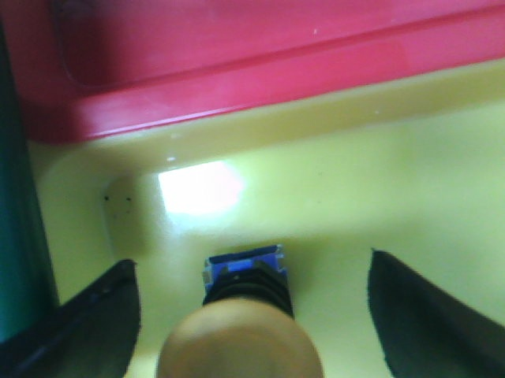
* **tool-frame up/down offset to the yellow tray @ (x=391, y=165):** Up 21 millimetres.
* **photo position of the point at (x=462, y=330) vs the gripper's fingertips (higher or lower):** Lower.
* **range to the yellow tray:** 158 millimetres.
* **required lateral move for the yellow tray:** Right.
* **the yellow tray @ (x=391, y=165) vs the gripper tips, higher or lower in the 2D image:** Higher.
